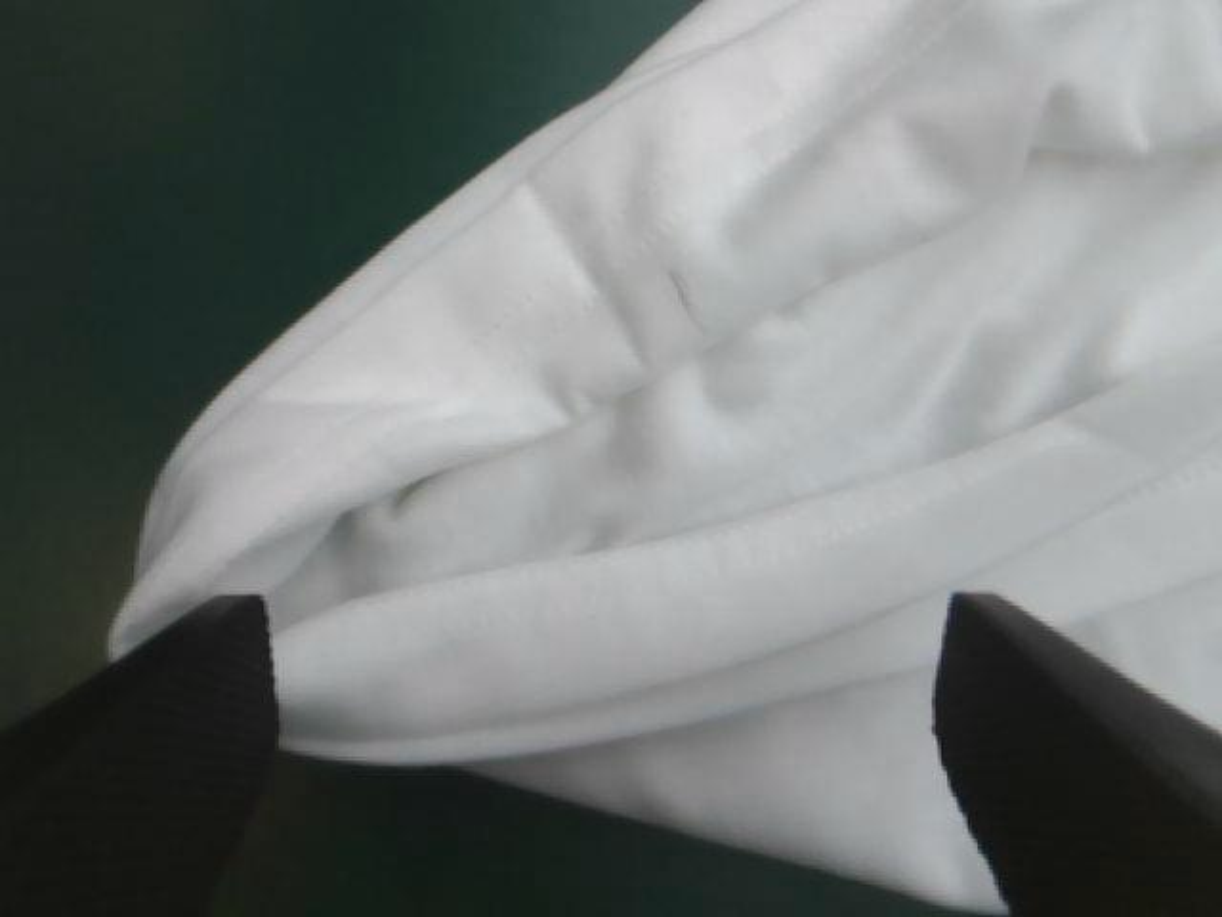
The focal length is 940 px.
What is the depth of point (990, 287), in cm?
16.4
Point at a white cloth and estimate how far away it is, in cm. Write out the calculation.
Position in the image: (825, 333)
Edges: (667, 37), (667, 824)
Span in the image = 824 - 37 = 787 px
True span ≈ 13.3 cm
Distance = focal length · true span / span in the image = 940 · 13.3 / 787 = 15.9 cm
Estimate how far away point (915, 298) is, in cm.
16.3
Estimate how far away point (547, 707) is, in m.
0.15
